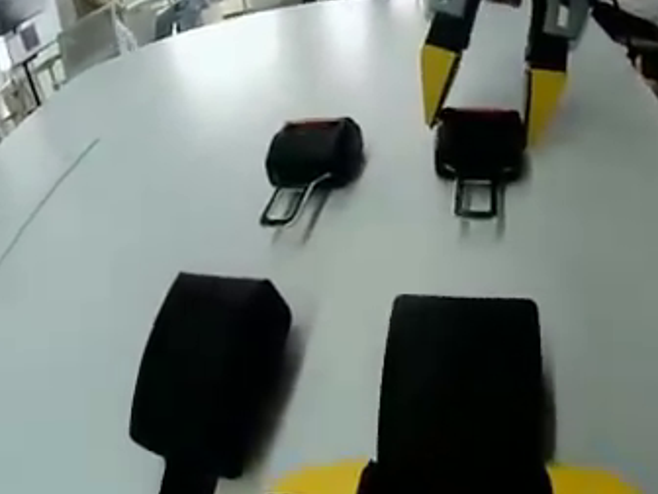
Find the distance between the spot at (x=234, y=263) and the camera. -> ~20.9 cm
The spot at (x=570, y=426) or the spot at (x=539, y=287), farther from camera? -> the spot at (x=539, y=287)
Compute the depth of the spot at (x=400, y=46) in camera coordinates. -> ~38.6 cm
